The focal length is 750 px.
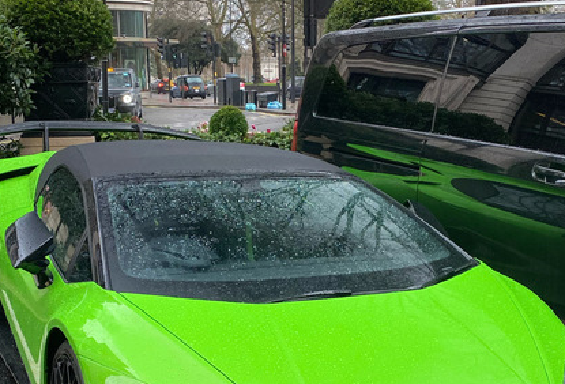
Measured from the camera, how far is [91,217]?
2.99m

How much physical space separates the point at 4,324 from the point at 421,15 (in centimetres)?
311

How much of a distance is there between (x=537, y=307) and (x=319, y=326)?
3.23ft

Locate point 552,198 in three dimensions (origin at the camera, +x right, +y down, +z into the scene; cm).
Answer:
(133, 3, 371)

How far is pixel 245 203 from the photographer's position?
10.5ft

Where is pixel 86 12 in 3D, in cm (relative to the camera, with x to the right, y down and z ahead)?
(-220, -201, 836)

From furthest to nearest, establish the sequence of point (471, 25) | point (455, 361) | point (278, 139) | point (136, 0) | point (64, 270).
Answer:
1. point (136, 0)
2. point (278, 139)
3. point (471, 25)
4. point (64, 270)
5. point (455, 361)

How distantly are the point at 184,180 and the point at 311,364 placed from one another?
1.19m

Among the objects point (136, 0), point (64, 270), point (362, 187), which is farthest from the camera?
point (136, 0)

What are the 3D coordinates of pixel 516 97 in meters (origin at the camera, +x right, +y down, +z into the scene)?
(1.25, -0.51, 3.98)

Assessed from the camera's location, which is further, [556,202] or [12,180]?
[12,180]

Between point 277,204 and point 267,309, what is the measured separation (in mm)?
718

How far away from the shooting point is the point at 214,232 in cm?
301

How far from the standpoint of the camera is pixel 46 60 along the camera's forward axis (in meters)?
8.13

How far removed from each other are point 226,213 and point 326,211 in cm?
46

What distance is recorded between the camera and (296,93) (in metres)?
45.7

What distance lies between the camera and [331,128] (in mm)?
5211

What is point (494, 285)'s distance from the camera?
3.05 m

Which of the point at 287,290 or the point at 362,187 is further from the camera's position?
the point at 362,187

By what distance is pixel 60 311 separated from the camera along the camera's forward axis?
281 centimetres

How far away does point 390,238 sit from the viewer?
323 centimetres

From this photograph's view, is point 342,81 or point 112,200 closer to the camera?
point 112,200

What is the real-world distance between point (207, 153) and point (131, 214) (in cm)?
72
